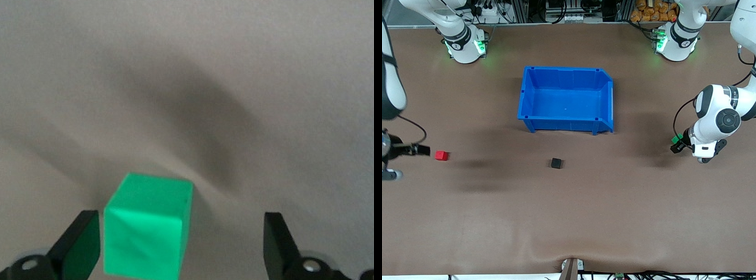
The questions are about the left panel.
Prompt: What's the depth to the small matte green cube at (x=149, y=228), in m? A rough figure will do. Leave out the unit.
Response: 0.14

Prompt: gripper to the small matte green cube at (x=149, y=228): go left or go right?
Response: left

